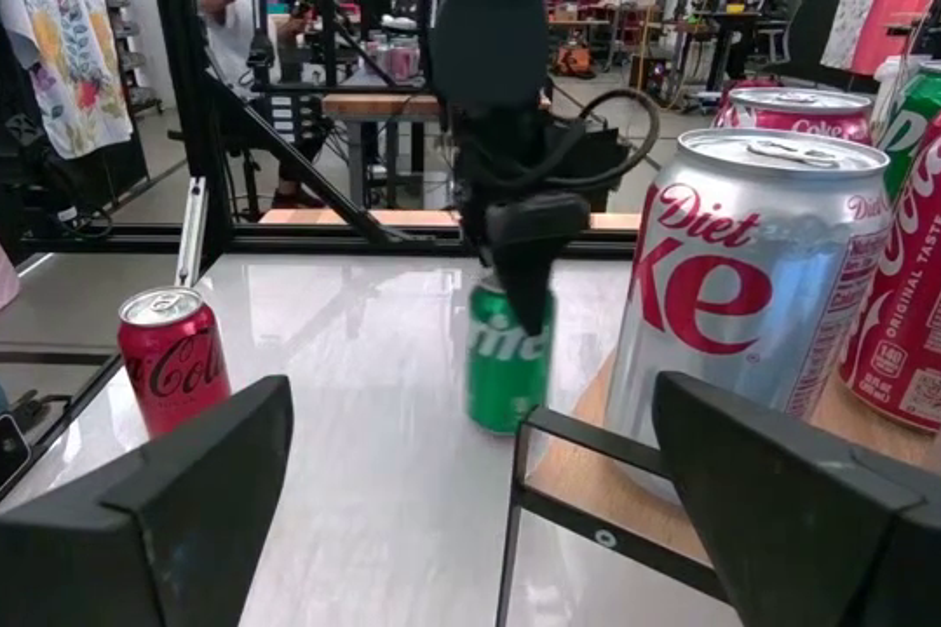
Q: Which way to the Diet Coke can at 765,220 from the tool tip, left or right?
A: Right
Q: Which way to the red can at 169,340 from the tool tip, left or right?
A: Left
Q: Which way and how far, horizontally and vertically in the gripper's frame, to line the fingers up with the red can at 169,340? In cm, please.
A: Left: 18.6 centimeters, down: 9.4 centimeters
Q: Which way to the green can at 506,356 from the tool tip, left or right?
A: Right
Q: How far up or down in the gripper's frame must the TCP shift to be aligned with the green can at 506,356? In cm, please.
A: Down: 11.3 centimeters
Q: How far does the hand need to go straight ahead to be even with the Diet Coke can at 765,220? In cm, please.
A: 5.0 centimeters
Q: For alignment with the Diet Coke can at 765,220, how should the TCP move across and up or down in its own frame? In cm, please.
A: Right: 7.8 centimeters, up: 2.8 centimeters
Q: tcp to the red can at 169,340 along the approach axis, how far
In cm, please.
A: 25.5 centimeters
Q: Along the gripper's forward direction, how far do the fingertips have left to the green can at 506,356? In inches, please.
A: 10.8 inches
